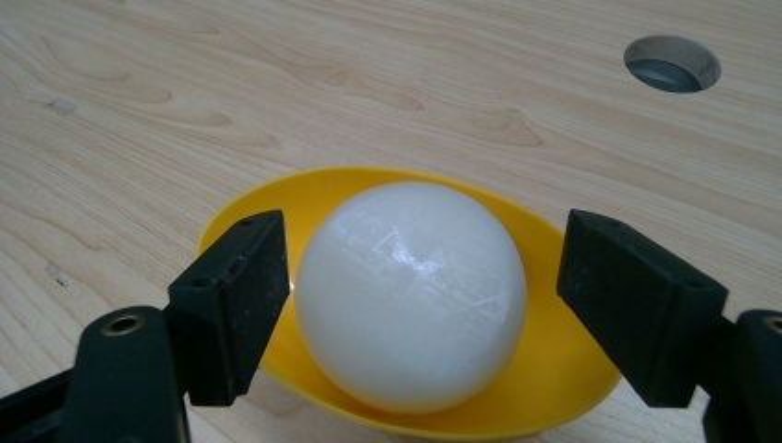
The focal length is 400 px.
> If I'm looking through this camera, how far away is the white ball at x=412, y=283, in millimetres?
105 millimetres
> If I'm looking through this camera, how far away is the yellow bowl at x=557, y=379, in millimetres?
100 millimetres
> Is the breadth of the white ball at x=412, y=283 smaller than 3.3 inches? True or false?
true
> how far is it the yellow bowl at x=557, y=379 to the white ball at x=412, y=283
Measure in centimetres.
4.3 centimetres
